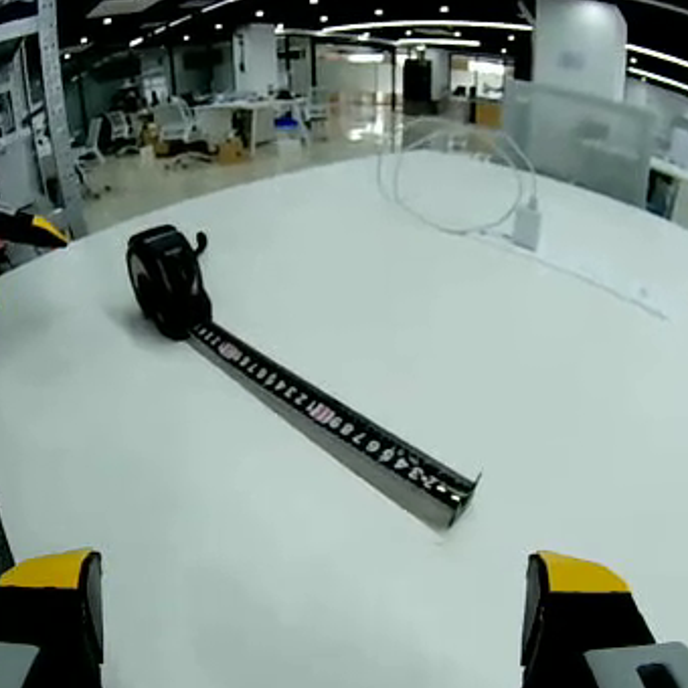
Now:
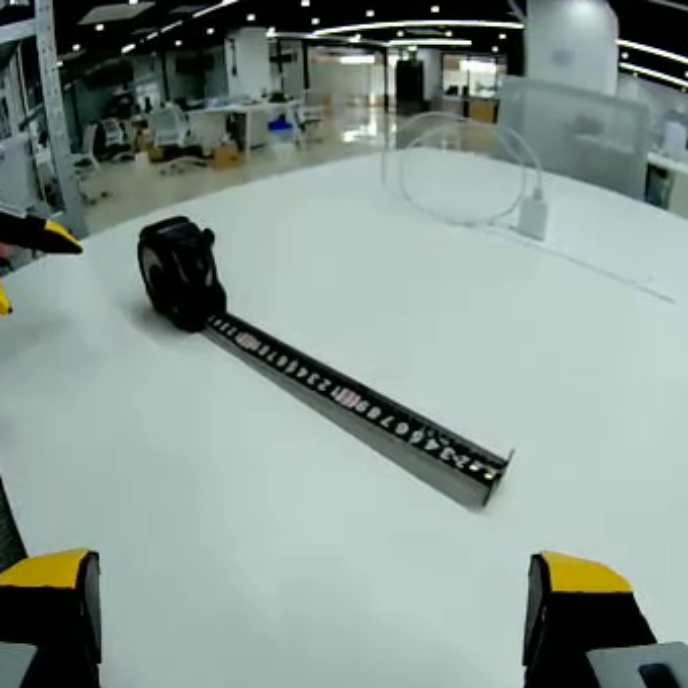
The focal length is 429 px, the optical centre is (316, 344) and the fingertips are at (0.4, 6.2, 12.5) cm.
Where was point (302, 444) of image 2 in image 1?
[279, 456]
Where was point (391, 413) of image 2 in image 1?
[363, 430]
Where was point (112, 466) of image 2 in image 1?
[94, 470]
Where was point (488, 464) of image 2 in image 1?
[455, 486]
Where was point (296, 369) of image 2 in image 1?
[274, 381]
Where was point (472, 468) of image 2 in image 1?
[439, 489]
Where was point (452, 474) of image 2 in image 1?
[419, 494]
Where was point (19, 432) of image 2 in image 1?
[10, 431]
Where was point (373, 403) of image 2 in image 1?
[346, 420]
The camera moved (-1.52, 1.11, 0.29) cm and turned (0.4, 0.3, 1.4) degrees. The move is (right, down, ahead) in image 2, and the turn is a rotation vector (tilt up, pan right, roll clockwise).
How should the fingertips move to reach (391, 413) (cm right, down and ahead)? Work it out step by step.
Same point in image 1: (363, 430)
Lens distortion: small
Corrected for the turn = (363, 430) rotated by (-0.4, -0.3, -1.4) degrees = (363, 432)
Shift in x = 363 - 391 = -28 px
Pixels from centre = 363 - 316 = 47 px
Depth = (focal length * move right - pixels from centre * move ahead) / shift = (429 * (-1.52) - 47 * 0.29) / (-28) = (-652.08 - 13.63) / (-28) = -665.71 / (-28) = 23.8 cm
Right of the camera: about 4.3 cm
Down from the camera: about 3.9 cm
From the fingertips = (right, down, depth) - fingertips = (4.3, 3.9, 23.8) - (0.4, 6.2, 12.5) = (3.9, -2.3, 11.3) cm
Between the fingers? no
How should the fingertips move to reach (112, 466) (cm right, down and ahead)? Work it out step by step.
Same point in image 1: (94, 470)
Lens distortion: too large to triangulate
Depth by eye: about 22.4 cm
Right of the camera: about -11.9 cm
Down from the camera: about 7.1 cm
From the fingertips = (right, down, depth) - fingertips = (-11.9, 7.1, 22.4) - (0.4, 6.2, 12.5) = (-12.3, 0.9, 9.9) cm
Between the fingers? no
